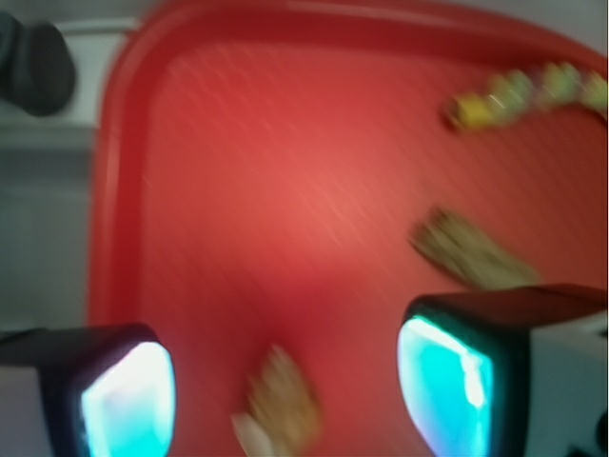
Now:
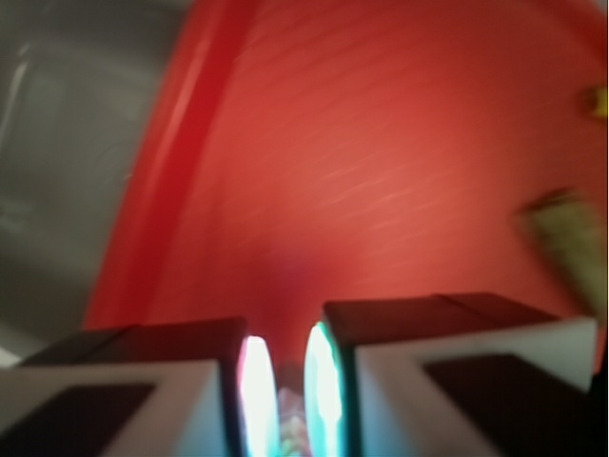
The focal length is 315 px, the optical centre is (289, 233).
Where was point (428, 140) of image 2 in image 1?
[312, 218]
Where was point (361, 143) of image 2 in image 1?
[260, 234]
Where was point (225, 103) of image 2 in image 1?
[151, 229]
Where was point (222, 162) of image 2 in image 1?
[159, 274]
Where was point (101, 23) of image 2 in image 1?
[45, 187]
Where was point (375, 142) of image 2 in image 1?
[271, 230]
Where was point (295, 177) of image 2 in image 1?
[217, 272]
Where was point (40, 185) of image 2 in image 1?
[29, 320]
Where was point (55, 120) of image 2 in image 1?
[29, 268]
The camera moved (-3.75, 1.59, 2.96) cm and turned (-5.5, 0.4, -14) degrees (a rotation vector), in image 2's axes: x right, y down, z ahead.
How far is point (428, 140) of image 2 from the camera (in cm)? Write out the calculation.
In image 1: (312, 218)
Lens distortion: small
Without the rotation = (312, 218) rotated by (5.5, -0.4, 14) degrees = (317, 194)
Disparity in x = 317 − 428 = -111 px
Pixels from centre = 317 − 289 = 28 px
Depth = (focal length × move right − pixels from centre × move ahead) ÷ disparity = (315 × (-3.75) − 28 × 2.96) ÷ (-111) = (-1181.25 − 82.88) ÷ (-111) = -1264.13 ÷ (-111) = 11.4 cm
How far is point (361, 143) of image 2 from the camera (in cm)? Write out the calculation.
In image 1: (260, 234)
Lens distortion: small
Without the rotation = (260, 234) rotated by (5.5, -0.4, 14) degrees = (262, 197)
Disparity in x = 262 − 361 = -99 px
Pixels from centre = 262 − 289 = -27 px
Depth = (focal length × move right − pixels from centre × move ahead) ÷ disparity = (315 × (-3.75) − (-27) × 2.96) ÷ (-99) = (-1181.25 − (-79.92)) ÷ (-99) = -1101.33 ÷ (-99) = 11.1 cm
